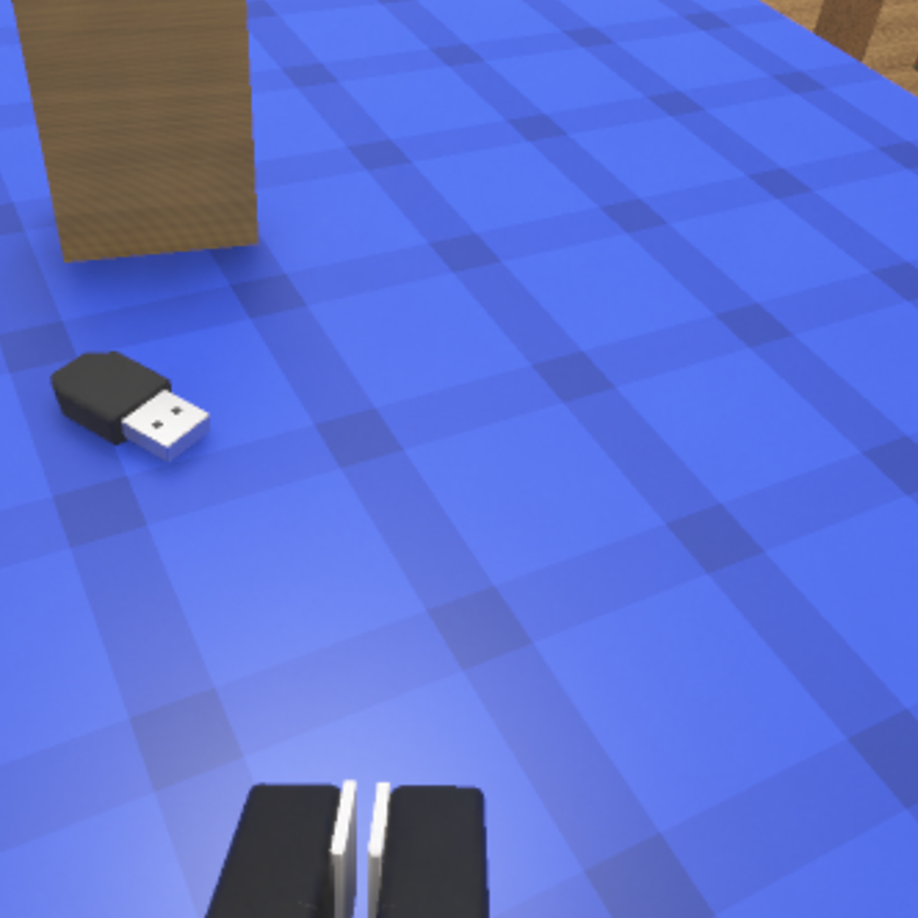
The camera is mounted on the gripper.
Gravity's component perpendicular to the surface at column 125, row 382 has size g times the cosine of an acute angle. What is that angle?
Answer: 0°.
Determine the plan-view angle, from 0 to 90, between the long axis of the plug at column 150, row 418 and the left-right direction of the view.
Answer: 33°.
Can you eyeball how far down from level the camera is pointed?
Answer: 44°.
